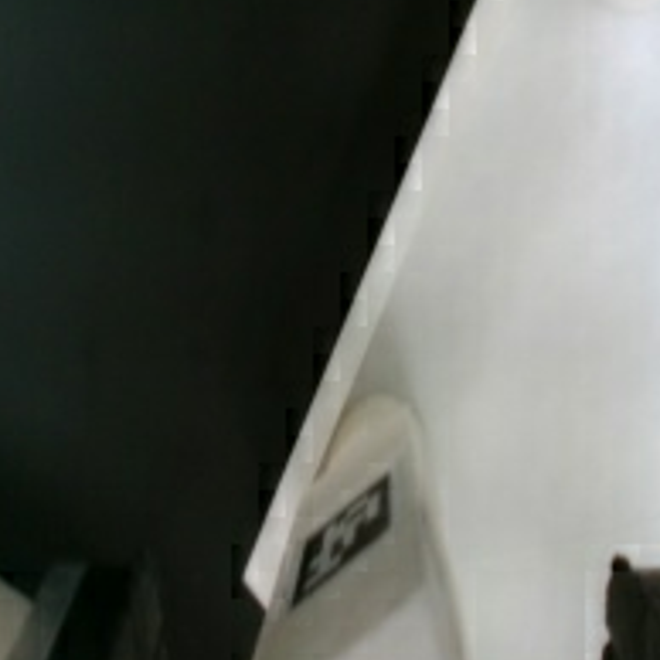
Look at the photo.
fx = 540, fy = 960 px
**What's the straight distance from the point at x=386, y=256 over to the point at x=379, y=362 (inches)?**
0.7

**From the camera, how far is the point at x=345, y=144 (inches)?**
6.3

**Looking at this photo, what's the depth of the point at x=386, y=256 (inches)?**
6.2

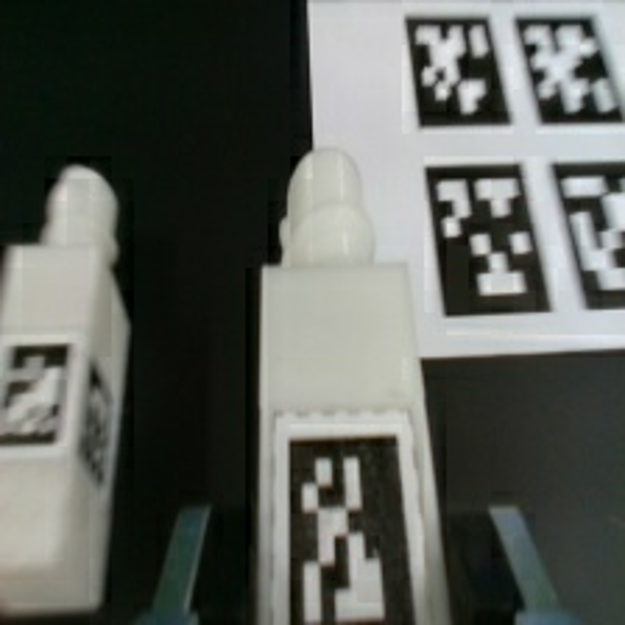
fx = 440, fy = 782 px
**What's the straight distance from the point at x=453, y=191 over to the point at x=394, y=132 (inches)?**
1.3

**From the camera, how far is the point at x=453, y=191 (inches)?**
8.3

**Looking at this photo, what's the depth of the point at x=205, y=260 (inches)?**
7.6

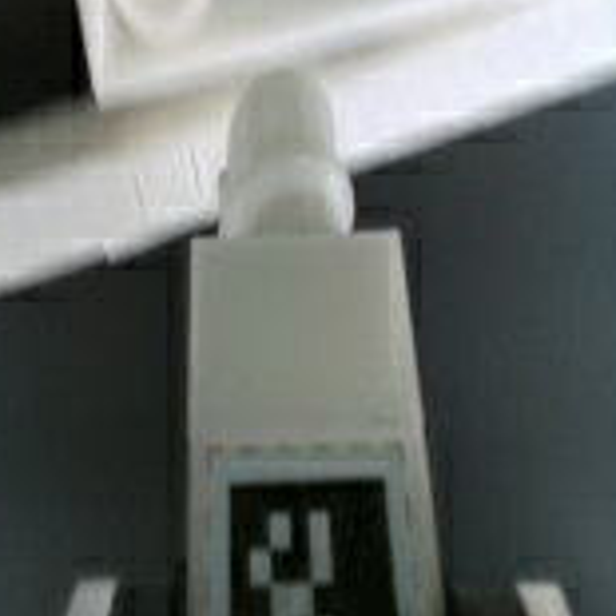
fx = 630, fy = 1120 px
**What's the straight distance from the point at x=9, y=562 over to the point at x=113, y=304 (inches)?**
4.1

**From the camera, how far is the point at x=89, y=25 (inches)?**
7.3

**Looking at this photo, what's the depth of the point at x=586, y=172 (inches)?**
10.3

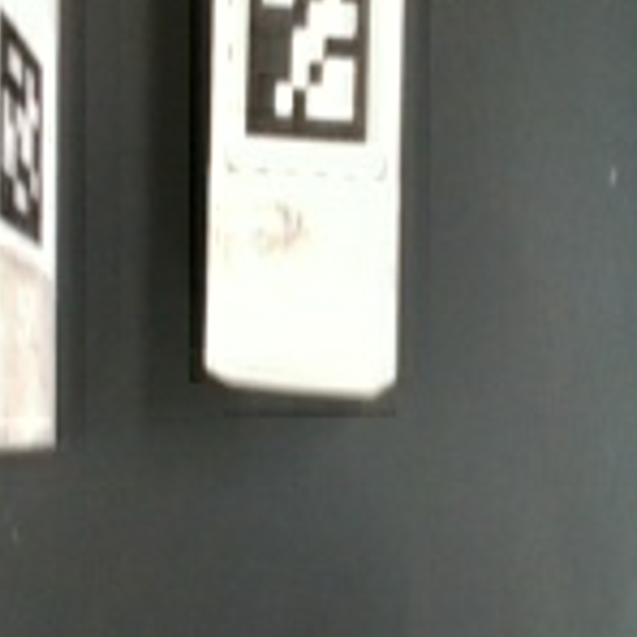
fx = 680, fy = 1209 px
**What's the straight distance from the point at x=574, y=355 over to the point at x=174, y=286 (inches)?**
3.2

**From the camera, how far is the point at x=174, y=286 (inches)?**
5.4

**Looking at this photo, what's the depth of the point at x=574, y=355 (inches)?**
5.5

